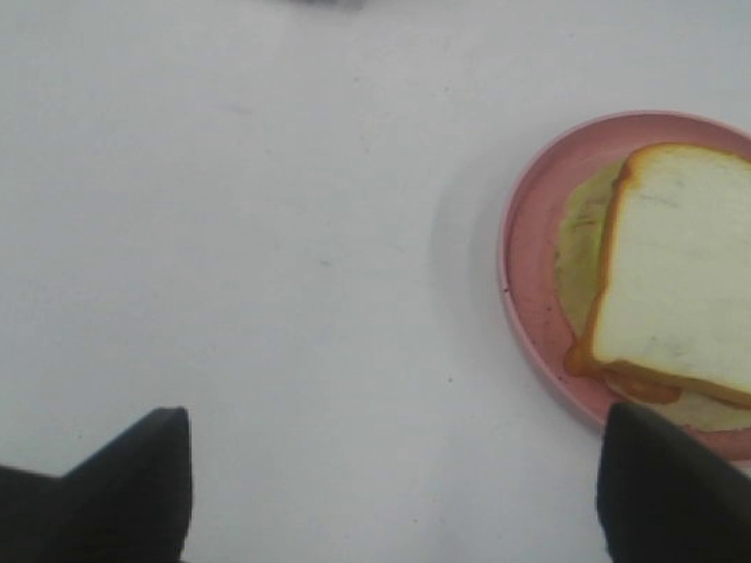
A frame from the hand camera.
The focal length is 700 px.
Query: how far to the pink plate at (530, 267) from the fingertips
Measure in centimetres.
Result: 28.3
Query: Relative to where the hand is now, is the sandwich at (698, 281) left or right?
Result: right
